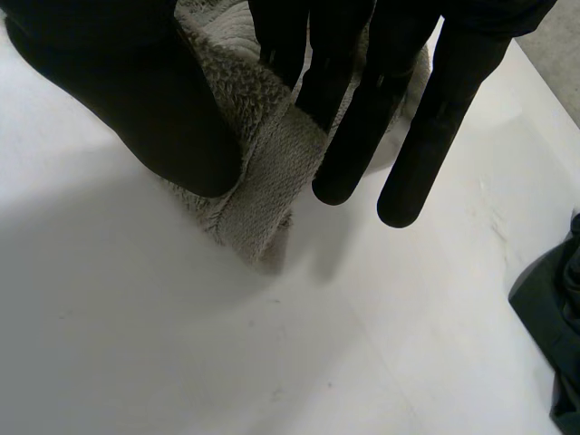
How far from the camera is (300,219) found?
0.169 metres

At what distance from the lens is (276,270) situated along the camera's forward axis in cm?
15.3

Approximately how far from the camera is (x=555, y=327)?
218 millimetres

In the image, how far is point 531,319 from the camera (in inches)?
8.82

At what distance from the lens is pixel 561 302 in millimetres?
229

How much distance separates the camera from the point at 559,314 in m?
0.221

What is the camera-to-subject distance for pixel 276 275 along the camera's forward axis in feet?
0.504

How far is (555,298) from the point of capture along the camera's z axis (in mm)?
230

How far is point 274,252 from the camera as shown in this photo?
156 mm
